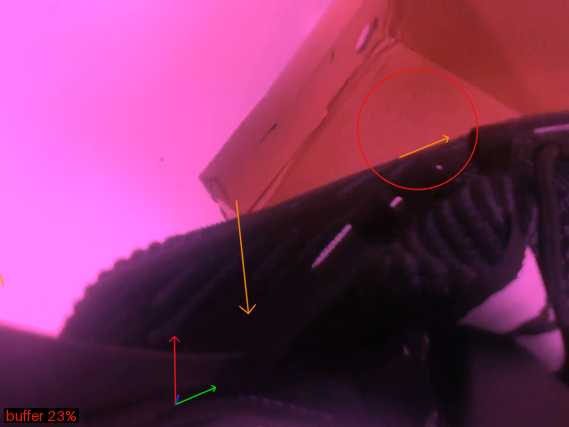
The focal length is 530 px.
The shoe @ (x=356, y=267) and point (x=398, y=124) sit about 331mm from each other.
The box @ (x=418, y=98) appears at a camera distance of 440mm.
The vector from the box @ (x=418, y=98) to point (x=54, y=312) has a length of 332mm.
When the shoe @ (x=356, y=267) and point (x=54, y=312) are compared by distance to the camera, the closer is the shoe @ (x=356, y=267).
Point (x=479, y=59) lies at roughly 407mm from the camera.
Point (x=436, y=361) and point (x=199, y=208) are 326mm apart.
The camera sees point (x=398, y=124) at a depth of 436mm.
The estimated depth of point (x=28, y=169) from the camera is 439mm.
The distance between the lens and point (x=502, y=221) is 111mm.
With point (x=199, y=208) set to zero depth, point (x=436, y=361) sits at -309mm.
